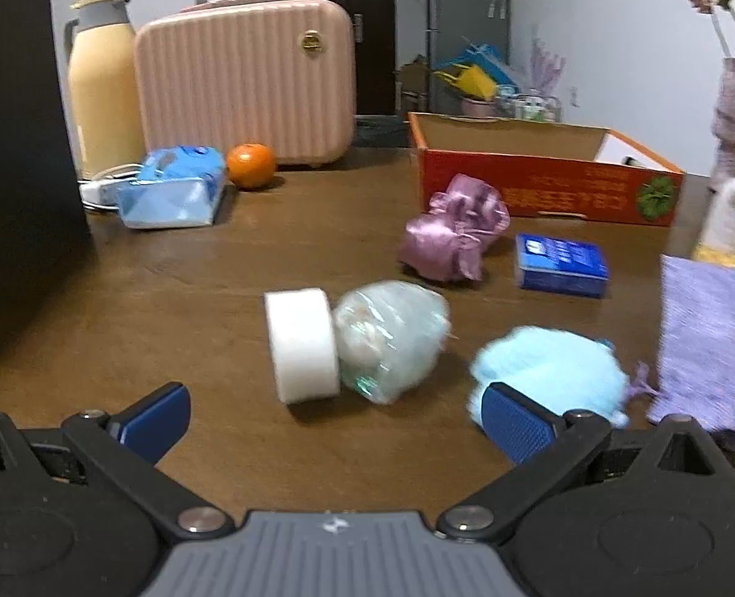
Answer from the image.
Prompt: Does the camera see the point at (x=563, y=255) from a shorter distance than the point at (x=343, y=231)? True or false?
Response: True

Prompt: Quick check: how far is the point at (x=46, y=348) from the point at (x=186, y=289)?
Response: 0.127 m

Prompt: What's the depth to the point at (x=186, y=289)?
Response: 0.356 m

